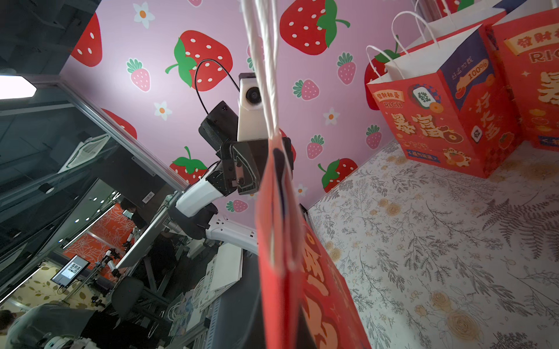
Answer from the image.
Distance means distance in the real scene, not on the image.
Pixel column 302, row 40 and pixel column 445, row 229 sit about 63.3 cm from each other.
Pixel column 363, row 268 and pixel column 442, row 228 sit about 19.4 cm from each other.
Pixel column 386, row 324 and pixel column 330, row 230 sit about 29.0 cm from each other.
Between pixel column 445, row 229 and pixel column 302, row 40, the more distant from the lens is pixel column 302, row 40.
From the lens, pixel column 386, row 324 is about 38.7 cm away.
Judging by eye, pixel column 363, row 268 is 49.4 cm from the camera.
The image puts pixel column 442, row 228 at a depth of 42.7 cm.
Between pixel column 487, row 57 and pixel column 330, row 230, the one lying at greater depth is pixel column 330, row 230.
